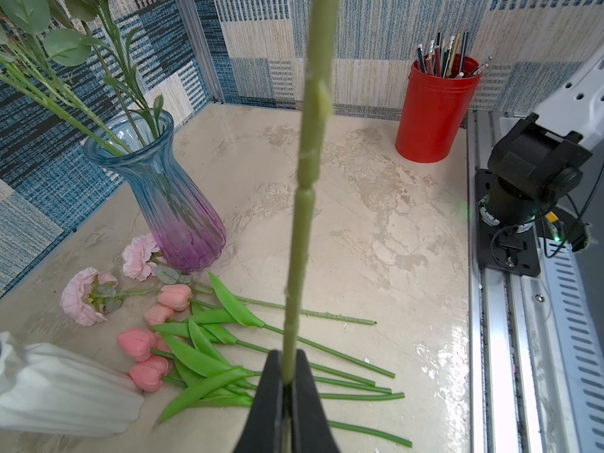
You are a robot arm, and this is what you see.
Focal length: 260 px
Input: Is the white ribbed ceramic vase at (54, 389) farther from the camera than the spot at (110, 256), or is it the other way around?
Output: the spot at (110, 256)
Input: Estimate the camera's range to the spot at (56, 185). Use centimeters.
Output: 49.7 cm
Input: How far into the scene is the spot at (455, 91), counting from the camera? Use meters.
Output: 0.425 m
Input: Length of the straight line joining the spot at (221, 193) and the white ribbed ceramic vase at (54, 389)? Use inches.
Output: 15.2 in
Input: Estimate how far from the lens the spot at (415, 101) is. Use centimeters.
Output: 46.7 cm
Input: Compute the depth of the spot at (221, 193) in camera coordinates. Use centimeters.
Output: 54.0 cm
